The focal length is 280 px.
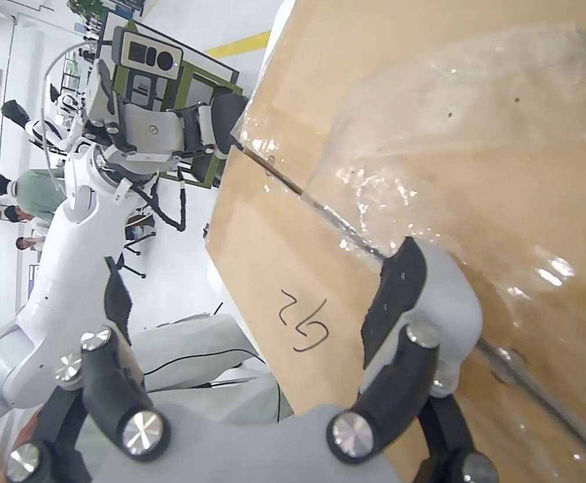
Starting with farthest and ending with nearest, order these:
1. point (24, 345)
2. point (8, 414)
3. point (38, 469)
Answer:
point (8, 414), point (24, 345), point (38, 469)

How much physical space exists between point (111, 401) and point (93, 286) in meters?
0.049

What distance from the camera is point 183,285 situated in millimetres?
2262

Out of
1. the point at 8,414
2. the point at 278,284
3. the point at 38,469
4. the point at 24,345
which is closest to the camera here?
the point at 38,469

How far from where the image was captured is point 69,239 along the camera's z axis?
11.88 inches

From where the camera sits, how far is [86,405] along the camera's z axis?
59mm

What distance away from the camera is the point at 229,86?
155.8cm

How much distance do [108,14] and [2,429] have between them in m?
1.835

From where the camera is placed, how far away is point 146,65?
259 millimetres

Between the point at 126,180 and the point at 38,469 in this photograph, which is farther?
the point at 126,180

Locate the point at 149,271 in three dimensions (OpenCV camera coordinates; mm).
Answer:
(-1668, 344, 3007)

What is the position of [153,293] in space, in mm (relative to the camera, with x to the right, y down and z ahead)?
(-1514, 559, 2810)

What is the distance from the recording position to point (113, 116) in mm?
190

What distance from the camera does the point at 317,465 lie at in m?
0.052

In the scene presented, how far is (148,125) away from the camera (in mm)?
235

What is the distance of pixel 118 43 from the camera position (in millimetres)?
238

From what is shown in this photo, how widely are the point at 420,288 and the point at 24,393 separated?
506mm

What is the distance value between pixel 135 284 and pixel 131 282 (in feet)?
0.369

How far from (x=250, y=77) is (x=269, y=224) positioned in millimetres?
1855

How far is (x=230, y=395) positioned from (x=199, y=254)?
4.903 ft

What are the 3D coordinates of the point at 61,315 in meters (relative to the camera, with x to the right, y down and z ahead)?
(-0.305, 0.099, 0.322)

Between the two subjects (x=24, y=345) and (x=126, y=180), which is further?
(x=24, y=345)
